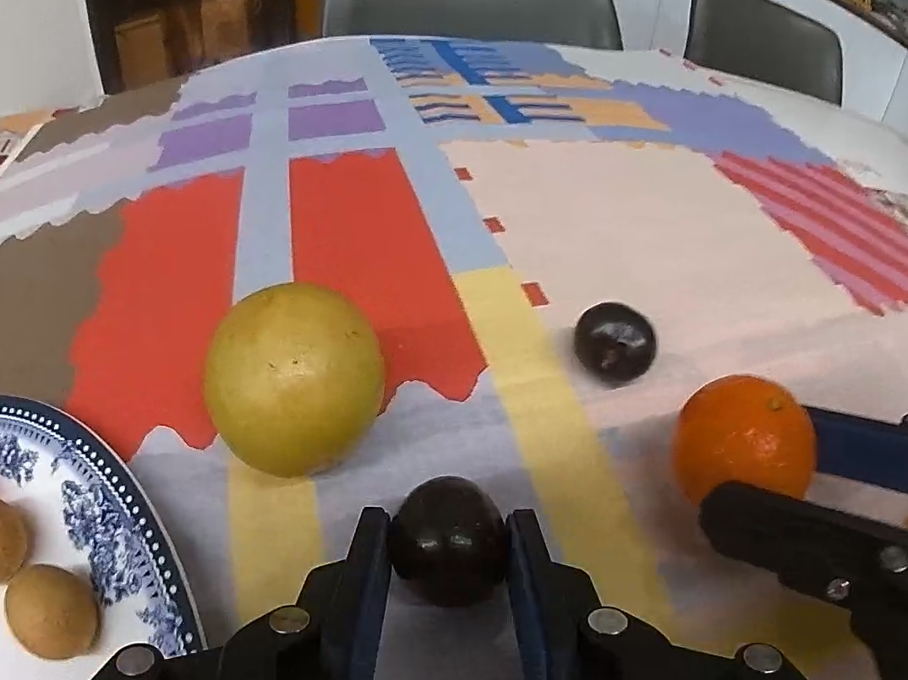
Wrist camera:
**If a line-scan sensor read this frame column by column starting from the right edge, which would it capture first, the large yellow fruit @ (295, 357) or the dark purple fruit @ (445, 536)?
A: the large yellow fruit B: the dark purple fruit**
B

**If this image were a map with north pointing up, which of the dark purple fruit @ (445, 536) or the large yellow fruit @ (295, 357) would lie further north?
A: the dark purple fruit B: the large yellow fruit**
B

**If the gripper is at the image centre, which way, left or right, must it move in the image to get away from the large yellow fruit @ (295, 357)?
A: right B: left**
A

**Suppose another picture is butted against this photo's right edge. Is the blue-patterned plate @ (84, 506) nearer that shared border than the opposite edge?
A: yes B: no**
B

